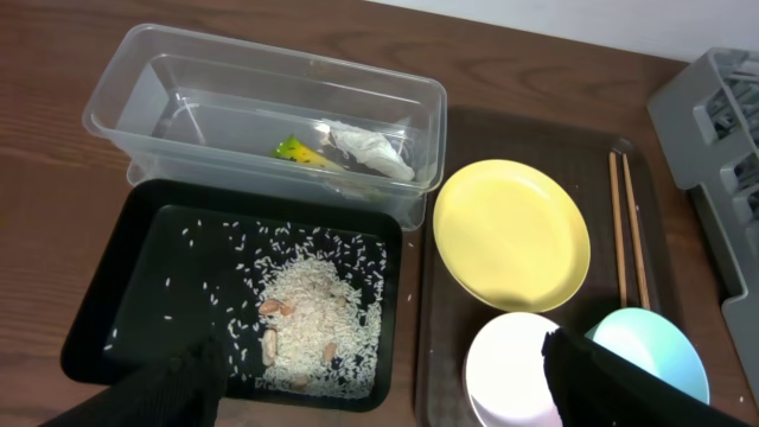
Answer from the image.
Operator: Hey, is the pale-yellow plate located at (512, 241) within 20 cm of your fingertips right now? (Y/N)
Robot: N
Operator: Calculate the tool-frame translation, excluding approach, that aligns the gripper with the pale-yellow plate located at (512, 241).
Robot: right 15.0 cm, down 15.2 cm
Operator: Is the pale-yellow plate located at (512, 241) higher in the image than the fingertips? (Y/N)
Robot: Y
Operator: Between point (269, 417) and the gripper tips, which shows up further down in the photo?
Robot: point (269, 417)
